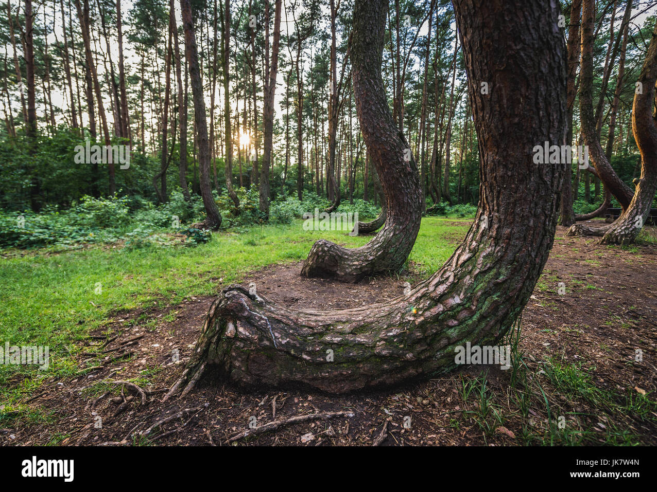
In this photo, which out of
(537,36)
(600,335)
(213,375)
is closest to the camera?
(537,36)

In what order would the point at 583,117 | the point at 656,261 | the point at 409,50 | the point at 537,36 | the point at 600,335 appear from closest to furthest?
the point at 537,36 < the point at 600,335 < the point at 656,261 < the point at 583,117 < the point at 409,50

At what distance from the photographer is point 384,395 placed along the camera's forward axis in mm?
1847

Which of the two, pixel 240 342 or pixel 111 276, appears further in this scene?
pixel 111 276

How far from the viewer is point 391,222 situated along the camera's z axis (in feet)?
16.4

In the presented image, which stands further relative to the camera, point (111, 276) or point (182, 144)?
point (182, 144)

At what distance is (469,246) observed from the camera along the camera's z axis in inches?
79.6

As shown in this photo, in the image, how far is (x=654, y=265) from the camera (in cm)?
455

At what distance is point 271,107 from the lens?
490 inches

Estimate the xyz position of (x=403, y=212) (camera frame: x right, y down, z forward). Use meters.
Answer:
(1.47, -0.66, 4.91)

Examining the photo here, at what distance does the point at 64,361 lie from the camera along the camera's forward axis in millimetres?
2517

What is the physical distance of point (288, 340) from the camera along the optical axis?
1948 mm

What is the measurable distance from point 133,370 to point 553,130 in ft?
12.6

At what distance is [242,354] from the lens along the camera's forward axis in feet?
6.28

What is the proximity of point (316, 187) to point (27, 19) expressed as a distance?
27.2m

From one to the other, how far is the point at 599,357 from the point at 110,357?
4546mm

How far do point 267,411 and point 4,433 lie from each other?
1.78m

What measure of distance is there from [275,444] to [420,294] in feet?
4.76

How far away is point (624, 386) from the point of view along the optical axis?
1.76 m

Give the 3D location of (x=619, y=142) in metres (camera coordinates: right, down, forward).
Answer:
(29.11, -10.39, 25.04)

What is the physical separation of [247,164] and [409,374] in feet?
116

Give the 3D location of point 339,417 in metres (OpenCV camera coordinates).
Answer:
(0.08, 1.15, 1.69)

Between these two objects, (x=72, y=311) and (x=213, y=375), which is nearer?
(x=213, y=375)
